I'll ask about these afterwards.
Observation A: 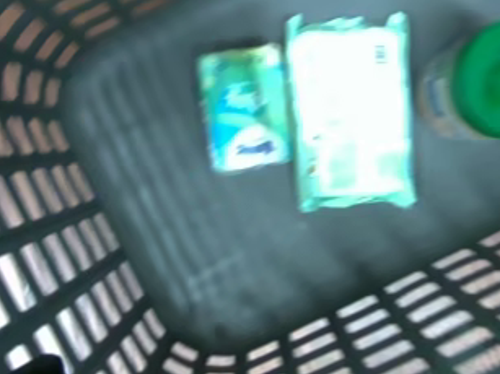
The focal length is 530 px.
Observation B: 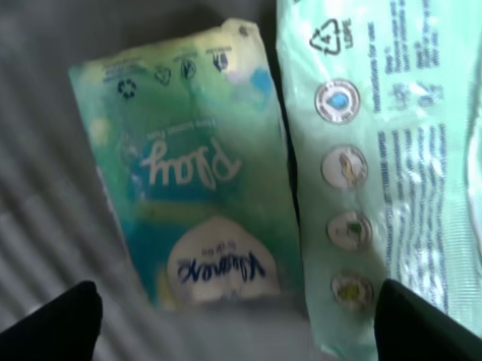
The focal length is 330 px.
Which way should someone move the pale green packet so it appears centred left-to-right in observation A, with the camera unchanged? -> left
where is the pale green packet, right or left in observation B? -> right
